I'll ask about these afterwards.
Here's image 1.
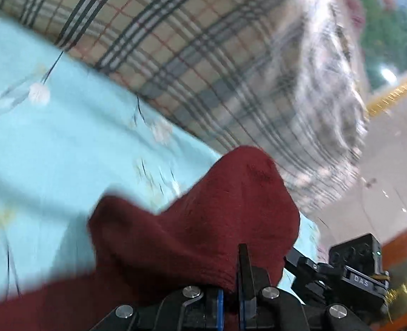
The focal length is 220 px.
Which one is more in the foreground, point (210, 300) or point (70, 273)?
point (210, 300)
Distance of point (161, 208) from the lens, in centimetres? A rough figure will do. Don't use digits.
twenty-nine centimetres
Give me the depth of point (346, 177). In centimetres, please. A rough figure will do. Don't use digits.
seventy-six centimetres
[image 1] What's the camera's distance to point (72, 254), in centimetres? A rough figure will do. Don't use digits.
seventeen centimetres
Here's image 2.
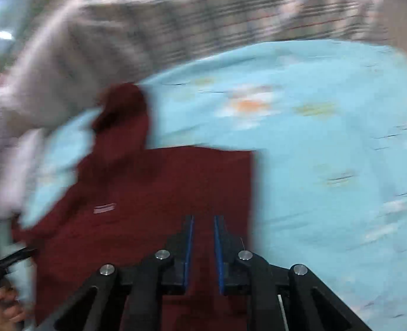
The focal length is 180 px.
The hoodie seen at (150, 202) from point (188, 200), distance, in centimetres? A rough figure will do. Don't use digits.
six centimetres
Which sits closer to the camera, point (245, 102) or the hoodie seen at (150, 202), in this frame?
the hoodie seen at (150, 202)
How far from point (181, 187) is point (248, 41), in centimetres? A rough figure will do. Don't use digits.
thirty-six centimetres
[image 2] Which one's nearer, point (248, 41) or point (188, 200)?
point (188, 200)
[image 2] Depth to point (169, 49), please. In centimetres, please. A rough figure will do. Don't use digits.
thirty-five centimetres
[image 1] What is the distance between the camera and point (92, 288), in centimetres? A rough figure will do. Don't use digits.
sixteen centimetres
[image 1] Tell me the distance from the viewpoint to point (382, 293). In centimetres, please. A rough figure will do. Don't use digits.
thirteen centimetres
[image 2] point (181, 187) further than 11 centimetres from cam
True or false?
true
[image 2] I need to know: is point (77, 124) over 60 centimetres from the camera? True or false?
false
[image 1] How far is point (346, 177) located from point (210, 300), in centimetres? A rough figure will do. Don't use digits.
ninety centimetres
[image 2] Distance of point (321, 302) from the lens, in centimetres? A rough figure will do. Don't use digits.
four centimetres
